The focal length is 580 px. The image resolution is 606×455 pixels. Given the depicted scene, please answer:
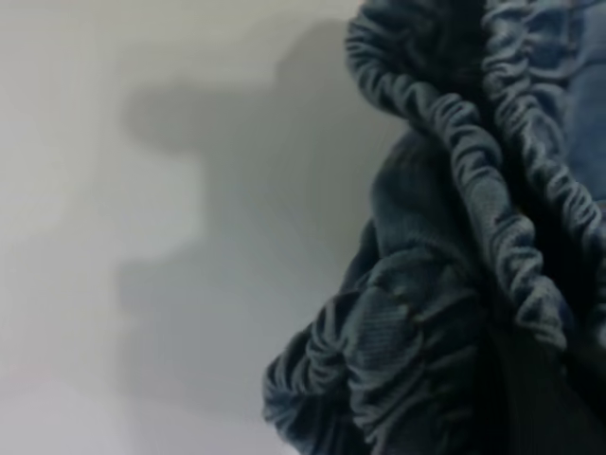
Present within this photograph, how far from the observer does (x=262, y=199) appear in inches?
10.80

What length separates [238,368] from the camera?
10.94 inches

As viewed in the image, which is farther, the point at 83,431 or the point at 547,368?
the point at 83,431

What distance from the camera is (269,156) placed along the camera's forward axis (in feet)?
0.897

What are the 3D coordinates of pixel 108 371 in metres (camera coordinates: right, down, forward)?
(-0.092, 0.063, 0.269)

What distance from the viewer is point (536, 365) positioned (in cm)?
10.5

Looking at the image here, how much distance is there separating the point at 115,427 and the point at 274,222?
0.393ft

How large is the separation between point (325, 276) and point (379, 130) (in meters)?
0.075

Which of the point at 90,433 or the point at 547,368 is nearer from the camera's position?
the point at 547,368

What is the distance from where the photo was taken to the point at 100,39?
0.258m

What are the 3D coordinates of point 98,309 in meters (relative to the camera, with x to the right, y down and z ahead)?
(-0.096, 0.035, 0.266)

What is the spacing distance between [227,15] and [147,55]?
0.041 m

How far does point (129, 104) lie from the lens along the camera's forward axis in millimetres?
262

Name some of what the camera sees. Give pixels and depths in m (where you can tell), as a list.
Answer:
- gathered elastic waistband (446, 283)
- desk (142, 238): 0.267 m

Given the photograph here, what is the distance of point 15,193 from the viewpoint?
258 millimetres

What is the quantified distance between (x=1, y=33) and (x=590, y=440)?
0.878 feet

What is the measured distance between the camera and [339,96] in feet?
0.907
